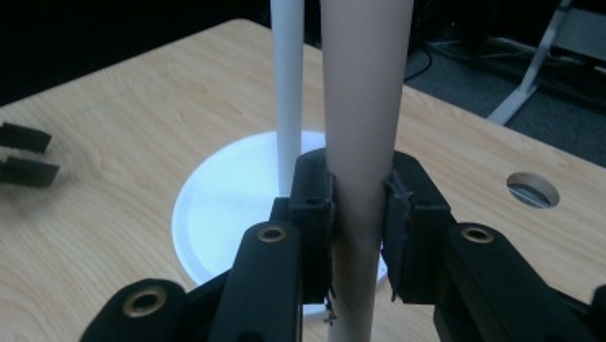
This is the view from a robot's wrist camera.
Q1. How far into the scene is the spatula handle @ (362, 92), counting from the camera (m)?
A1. The spatula handle @ (362, 92) sits about 0.073 meters away.

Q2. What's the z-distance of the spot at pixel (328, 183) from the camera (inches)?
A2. It's 3.3 inches away.

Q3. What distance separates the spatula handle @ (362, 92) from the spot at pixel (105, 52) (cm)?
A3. 149.1 centimeters or so.

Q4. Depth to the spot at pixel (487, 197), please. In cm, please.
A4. Roughly 34.4 centimeters from the viewpoint.

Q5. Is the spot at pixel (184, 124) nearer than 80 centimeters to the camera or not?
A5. Yes.

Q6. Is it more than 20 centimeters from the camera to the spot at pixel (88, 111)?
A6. Yes.

